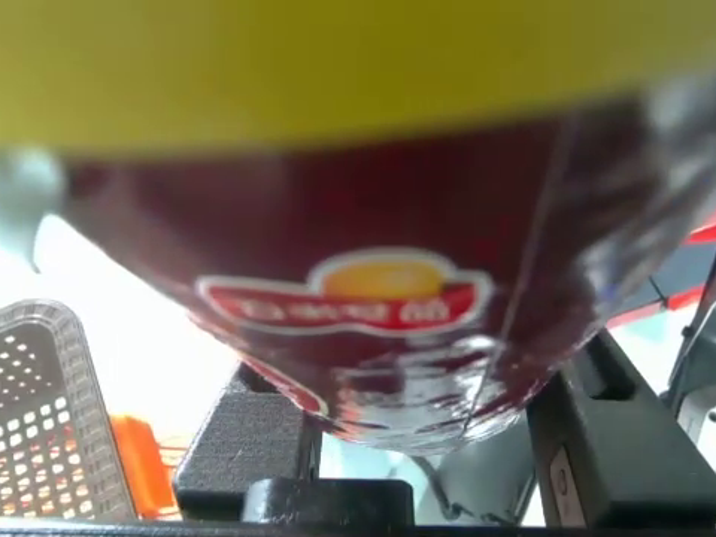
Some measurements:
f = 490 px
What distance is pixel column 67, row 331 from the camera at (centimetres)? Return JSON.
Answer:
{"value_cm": 30.2}
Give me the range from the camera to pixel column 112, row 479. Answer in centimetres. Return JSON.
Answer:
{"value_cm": 26.8}
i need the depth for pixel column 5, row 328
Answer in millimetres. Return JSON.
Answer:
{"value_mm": 299}
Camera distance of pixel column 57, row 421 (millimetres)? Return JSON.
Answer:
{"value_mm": 340}
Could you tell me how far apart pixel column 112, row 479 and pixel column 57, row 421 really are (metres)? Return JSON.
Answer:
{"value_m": 0.103}
